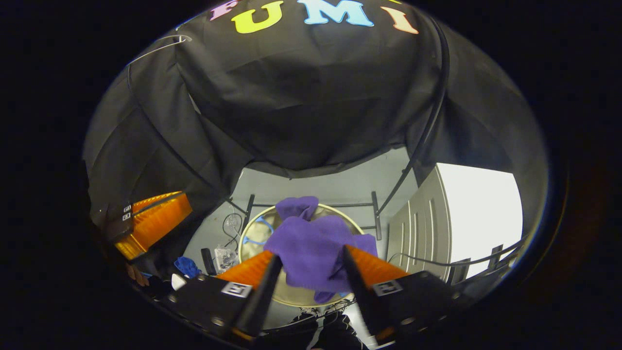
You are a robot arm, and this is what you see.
In this photo, of point <384, 167> and point <442, 180>, the more distant one is point <384, 167>.
In terms of distance to the camera, between point <380, 191> and point <267, 164> the larger belongs to point <267, 164>.
Out of point <442, 211> and point <263, 115>, the one further from the camera is point <263, 115>.
The 3D distance between point <380, 191> and point <263, 115> comes to 842 mm.
The range from the camera to point <337, 127> is 845 mm.
